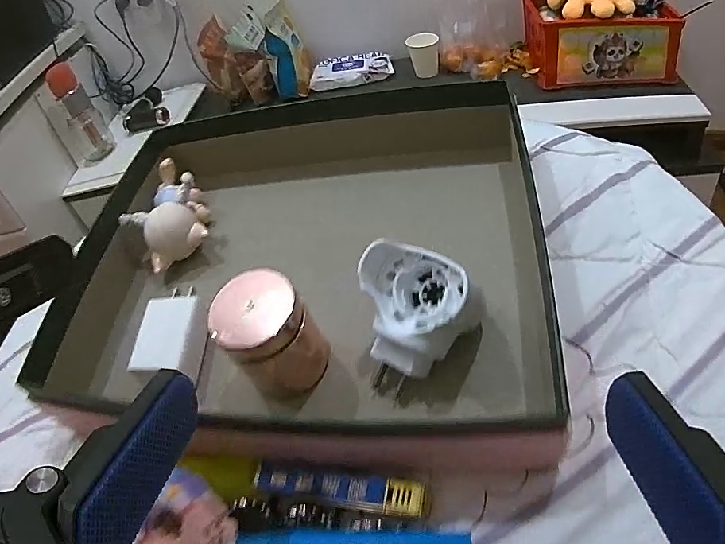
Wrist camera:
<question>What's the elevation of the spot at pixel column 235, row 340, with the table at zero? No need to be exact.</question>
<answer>2in.</answer>
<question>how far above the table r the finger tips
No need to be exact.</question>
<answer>4in.</answer>
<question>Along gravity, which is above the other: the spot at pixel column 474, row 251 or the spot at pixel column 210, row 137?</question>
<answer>The spot at pixel column 210, row 137.</answer>
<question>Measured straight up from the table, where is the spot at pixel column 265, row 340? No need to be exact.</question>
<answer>2in.</answer>
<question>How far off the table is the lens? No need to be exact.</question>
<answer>9in.</answer>
